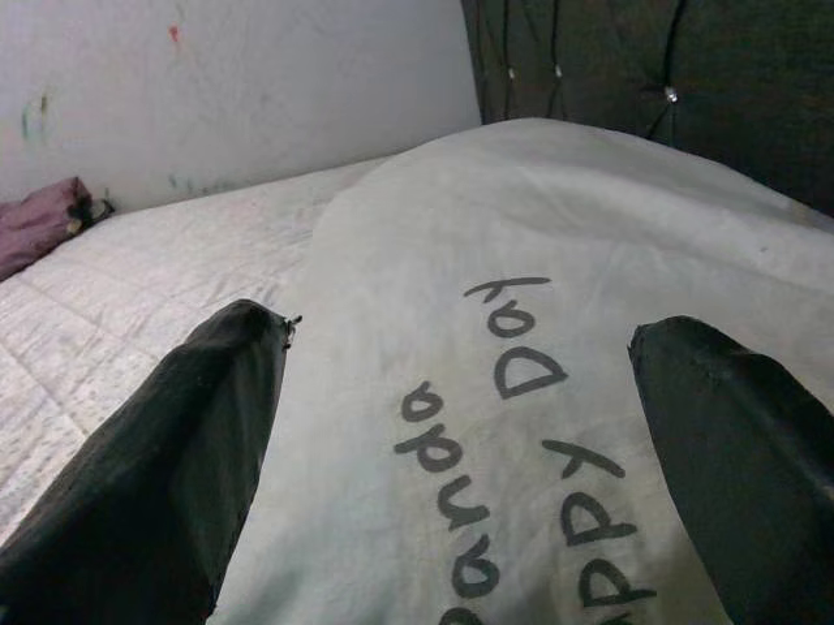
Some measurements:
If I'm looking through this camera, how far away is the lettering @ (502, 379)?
Approximately 182 mm
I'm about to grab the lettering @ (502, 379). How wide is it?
Approximately 21 mm
